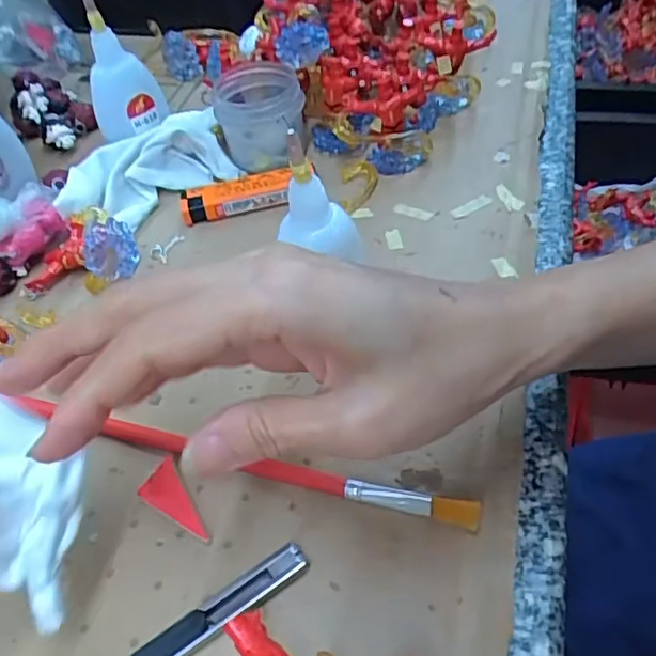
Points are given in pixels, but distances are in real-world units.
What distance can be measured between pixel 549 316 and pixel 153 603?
0.171 metres

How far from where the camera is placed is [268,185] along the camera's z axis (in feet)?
1.249

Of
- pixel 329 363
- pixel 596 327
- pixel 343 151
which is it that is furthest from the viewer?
pixel 343 151

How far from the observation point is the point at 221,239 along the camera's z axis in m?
0.376

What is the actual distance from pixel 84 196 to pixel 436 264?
0.206 m

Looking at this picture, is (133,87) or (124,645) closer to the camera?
(124,645)

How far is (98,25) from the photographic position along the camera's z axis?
1.283 ft

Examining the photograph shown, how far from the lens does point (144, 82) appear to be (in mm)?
419

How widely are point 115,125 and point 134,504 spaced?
265 millimetres

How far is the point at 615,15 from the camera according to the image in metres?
0.881

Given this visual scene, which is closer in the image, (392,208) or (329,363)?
(329,363)

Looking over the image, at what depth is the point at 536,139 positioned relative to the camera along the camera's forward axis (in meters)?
0.407

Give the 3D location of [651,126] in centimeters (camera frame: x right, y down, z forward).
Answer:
(34.0, -21.2, 69.2)

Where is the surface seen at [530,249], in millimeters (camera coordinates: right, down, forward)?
(106, -41, 344)

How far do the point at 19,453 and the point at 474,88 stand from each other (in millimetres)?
347

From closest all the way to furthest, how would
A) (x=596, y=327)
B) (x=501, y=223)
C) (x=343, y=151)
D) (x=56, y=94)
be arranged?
(x=596, y=327), (x=501, y=223), (x=343, y=151), (x=56, y=94)

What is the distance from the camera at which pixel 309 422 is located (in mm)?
190

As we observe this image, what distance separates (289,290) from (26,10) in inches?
19.79

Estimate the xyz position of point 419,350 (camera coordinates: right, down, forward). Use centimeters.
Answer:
(2.6, 0.6, 18.4)

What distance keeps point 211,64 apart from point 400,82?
0.174 meters

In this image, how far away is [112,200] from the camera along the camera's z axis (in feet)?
1.291

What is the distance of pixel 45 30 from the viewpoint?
552mm

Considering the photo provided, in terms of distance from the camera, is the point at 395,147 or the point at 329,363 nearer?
the point at 329,363
